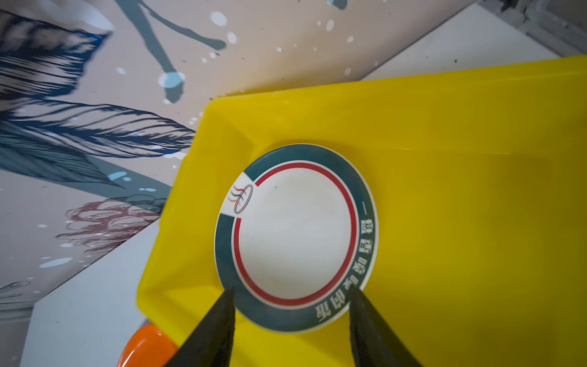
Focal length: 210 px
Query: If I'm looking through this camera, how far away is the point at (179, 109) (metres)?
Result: 0.277 metres
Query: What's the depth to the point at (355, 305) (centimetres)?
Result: 8.5 centimetres
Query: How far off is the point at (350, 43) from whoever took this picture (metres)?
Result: 0.271 metres
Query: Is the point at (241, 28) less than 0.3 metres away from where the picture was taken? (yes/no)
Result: Yes
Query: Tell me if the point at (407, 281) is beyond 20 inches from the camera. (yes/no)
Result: No
